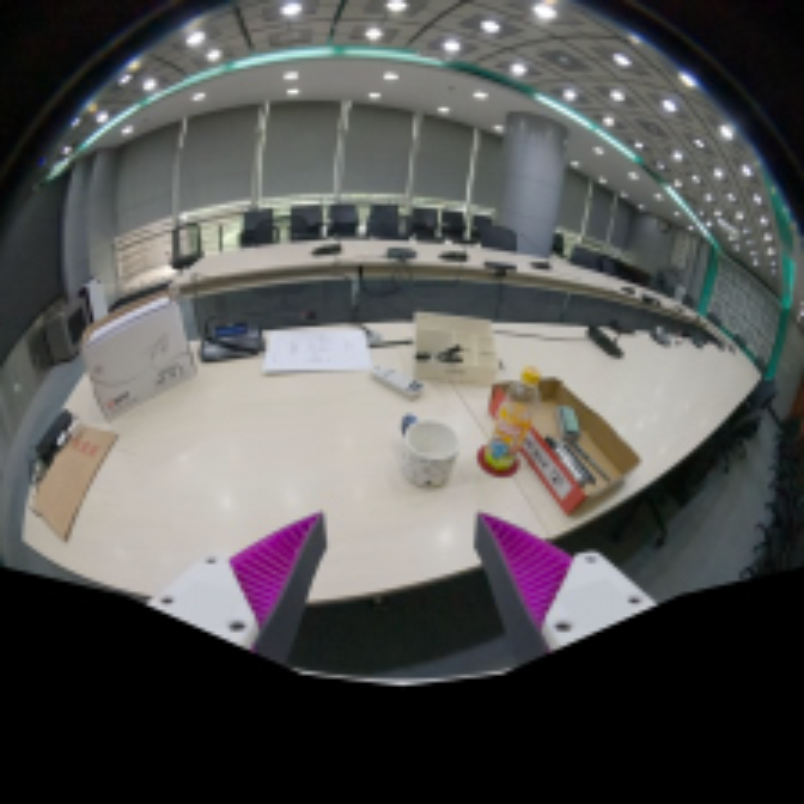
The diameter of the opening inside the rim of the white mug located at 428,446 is 84mm.
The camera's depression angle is 38 degrees.
